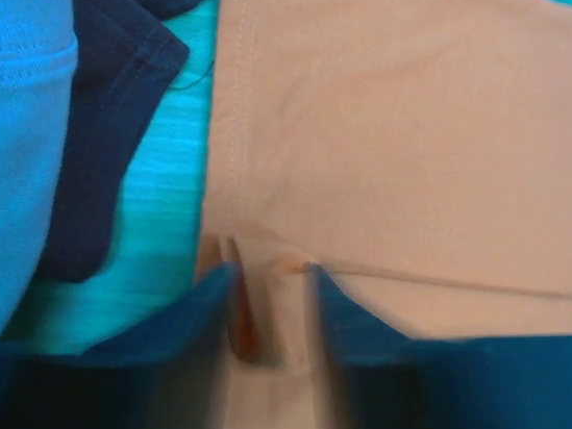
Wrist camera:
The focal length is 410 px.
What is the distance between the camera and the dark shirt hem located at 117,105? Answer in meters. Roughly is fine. Around 0.17 meters.
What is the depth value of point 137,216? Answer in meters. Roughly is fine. Around 0.18 meters.
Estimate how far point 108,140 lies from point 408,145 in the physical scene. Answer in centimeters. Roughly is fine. Around 15 centimeters.
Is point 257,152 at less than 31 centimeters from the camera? Yep.
